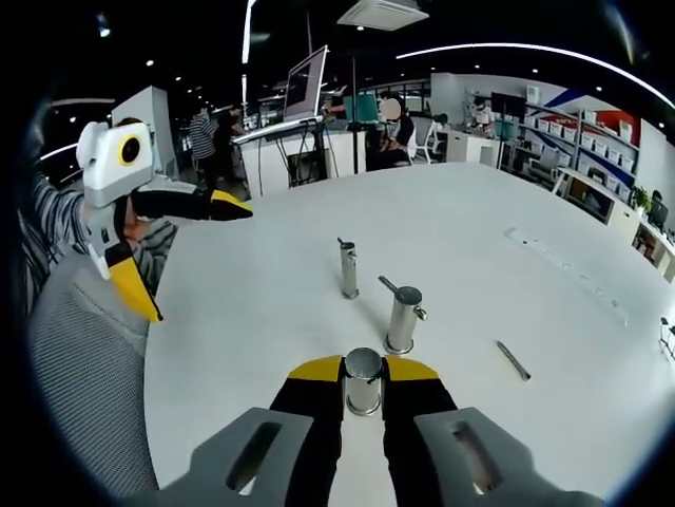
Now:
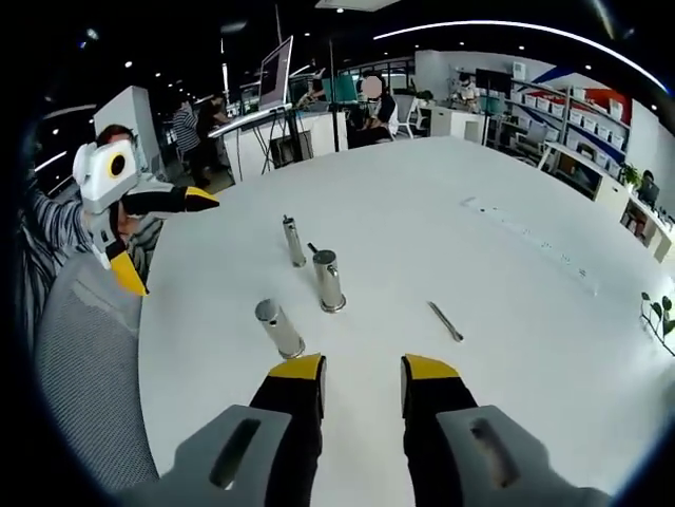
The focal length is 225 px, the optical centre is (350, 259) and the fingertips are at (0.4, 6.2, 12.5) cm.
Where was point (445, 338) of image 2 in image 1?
[513, 377]
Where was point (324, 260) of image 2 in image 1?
[409, 299]
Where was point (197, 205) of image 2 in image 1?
[224, 213]
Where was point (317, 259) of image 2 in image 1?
[401, 297]
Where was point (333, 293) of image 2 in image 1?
[405, 336]
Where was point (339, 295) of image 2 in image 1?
[409, 338]
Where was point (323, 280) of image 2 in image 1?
[401, 321]
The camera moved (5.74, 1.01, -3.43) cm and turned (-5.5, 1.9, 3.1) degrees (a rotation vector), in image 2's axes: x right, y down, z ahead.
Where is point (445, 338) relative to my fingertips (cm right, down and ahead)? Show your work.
Same point in image 1: (513, 377)
Lens distortion: too large to triangulate
Depth by eye ≈ 18.9 cm
Right of the camera ≈ 8.9 cm
Down from the camera ≈ 7.4 cm
From the fingertips = (right, down, depth) - fingertips = (8.9, 7.4, 18.9) - (0.4, 6.2, 12.5) = (8.5, 1.2, 6.4) cm
Between the fingers? no
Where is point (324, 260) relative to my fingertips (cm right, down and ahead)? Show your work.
Same point in image 1: (409, 299)
Lens distortion: small
With the camera's turn undone = (409, 299) rotated by (5.5, -1.9, -3.1) degrees = (402, 274)
Parallax in x = 402 - 324 = 78 px
Pixels from centre = 402 - 350 = 52 px
Depth = (focal length × move right - pixels from centre × move ahead) / parallax = (225 × 5.74 - 52 × (-3.43)) / 78 = (1291.5 - (-178.36)) / 78 = 1469.86 / 78 = 18.8 cm
Right of the camera = (x - centre x) × depth / focal length = (324 - 350) × 18.8 / 225 = -2.2 cm
Down from the camera = (y - centre y) × depth / focal length = (260 - 259) × 18.8 / 225 = 0.1 cm
From the fingertips = (right, down, depth) - fingertips = (-2.2, 0.1, 18.8) - (0.4, 6.2, 12.5) = (-2.6, -6.1, 6.3) cm
Between the fingers? no
